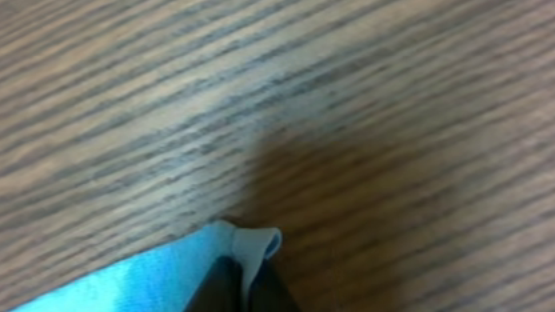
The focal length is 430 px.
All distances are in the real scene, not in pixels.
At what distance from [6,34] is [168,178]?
5.8 cm

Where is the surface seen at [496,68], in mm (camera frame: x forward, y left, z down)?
(101, -50, -20)

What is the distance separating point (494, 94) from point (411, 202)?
3.1cm

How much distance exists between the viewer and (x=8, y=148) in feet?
0.34

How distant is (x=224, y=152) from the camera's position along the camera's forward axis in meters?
0.10

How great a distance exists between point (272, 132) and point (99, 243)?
5.0cm

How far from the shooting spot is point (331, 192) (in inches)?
4.01

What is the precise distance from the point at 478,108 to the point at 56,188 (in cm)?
10.2

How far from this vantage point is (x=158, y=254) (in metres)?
0.10

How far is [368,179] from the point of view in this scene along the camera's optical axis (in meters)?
0.10

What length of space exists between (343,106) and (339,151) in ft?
0.04

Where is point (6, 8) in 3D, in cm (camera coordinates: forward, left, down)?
(10.6, 7.2, -3.9)

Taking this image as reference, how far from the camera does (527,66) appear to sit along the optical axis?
0.10m

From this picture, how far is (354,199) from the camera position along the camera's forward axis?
102 millimetres

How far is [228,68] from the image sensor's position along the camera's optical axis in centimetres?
10.3

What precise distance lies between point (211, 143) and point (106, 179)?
2.8cm

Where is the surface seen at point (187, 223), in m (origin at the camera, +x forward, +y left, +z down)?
(0.103, 0.022, 0.016)

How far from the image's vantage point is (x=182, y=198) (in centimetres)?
10.3
